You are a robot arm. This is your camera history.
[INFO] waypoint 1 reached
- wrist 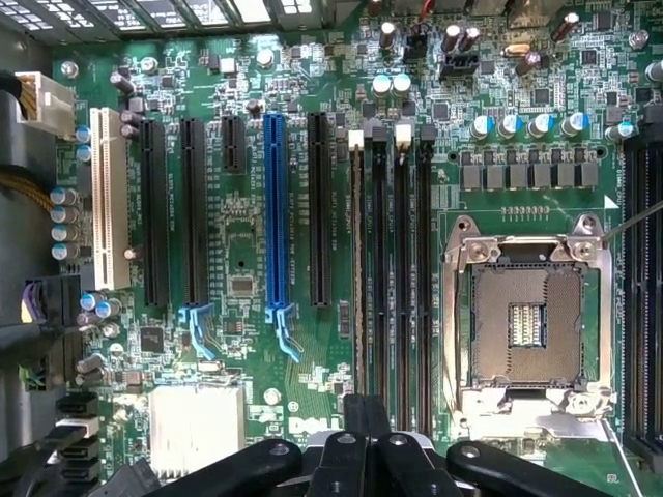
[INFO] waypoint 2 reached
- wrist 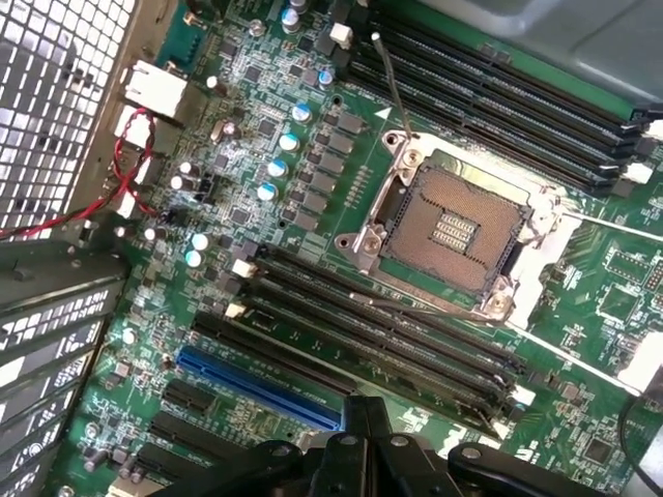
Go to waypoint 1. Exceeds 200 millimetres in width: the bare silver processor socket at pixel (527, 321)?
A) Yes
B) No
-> B
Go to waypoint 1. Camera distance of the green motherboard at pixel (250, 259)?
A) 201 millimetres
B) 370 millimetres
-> A
